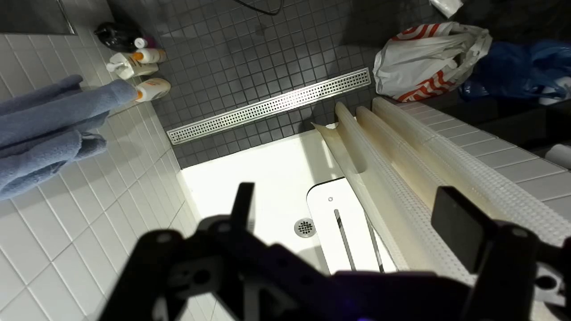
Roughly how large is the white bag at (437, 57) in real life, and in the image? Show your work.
Physical size ≈ 48.6 cm
Edge pixels: (373, 74), (490, 44)
Apparent size = √((490 − 373)² + (74 − 44)²) = 121 px
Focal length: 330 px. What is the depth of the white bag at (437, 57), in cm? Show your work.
Depth = focal length × physical size ÷ apparent size = 330 × 48.6 ÷ 121 = 132.5 cm
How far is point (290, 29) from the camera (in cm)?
148.3
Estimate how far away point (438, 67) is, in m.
1.322
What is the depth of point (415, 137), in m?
1.014
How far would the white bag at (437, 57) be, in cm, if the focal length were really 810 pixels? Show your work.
Depth = focal length × physical size ÷ apparent size = 810 × 48.6 ÷ 121 = 325.3 cm
